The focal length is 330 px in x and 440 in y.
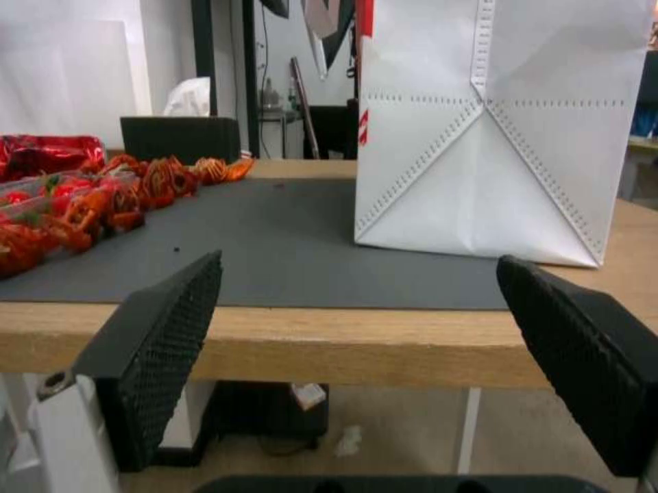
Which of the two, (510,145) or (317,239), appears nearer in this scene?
(510,145)

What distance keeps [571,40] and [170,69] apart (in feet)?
3.056

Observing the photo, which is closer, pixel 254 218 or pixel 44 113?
pixel 254 218

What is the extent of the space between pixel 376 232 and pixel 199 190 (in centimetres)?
32.3

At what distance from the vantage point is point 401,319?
201 millimetres

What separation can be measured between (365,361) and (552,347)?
105 millimetres

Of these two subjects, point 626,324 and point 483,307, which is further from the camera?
point 483,307

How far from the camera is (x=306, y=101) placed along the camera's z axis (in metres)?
2.669

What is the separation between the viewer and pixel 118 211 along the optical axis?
13.50 inches

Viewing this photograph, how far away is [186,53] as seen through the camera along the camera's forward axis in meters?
0.972

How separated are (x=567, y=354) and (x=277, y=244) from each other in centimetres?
24.9

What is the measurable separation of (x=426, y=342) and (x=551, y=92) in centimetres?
17.8

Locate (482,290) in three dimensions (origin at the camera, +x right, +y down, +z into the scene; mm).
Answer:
(107, 22, 230)

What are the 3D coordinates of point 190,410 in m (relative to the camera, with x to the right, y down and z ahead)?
(-0.472, 0.408, 1.111)

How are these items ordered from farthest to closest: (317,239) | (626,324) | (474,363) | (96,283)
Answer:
(317,239) > (96,283) > (474,363) > (626,324)

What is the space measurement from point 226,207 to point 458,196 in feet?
0.916

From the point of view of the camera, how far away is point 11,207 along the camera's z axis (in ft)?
0.841

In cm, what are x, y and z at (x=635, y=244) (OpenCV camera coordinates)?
(29.5, -0.4, 31.7)

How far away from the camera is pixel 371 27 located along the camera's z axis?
25.2 centimetres

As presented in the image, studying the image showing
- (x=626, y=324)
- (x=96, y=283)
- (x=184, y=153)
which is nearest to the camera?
(x=626, y=324)

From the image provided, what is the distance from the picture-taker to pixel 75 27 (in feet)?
2.510

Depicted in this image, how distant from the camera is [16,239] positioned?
0.239 metres

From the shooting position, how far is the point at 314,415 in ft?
4.068
